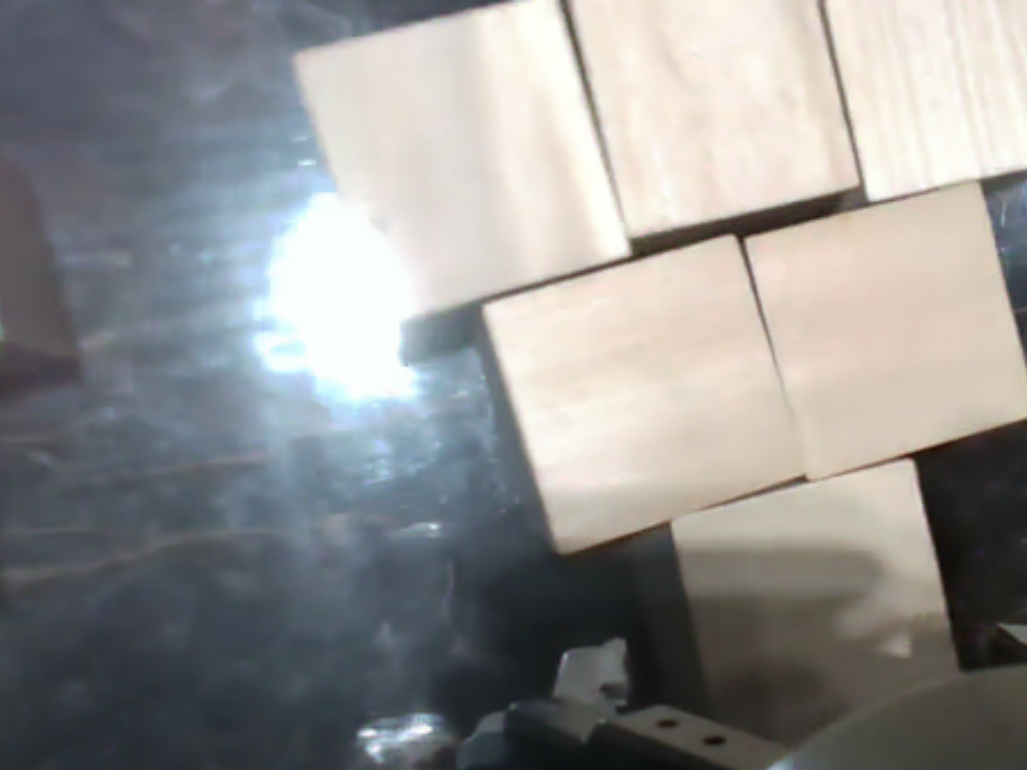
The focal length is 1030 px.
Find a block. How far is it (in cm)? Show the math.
Location: (647, 404)
Edge pixels: (522, 430), (770, 358)
Apparent size = sqrt((770 - 522)^2 + (430 - 358)^2) = 258 px
Real size: about 5.9 cm
Distance from the camera = focal length * real size / apparent size = 1030 * 5.9 / 258 = 23.6 cm
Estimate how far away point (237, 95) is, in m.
0.273
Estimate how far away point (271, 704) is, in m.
0.271
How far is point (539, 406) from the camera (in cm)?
22.7
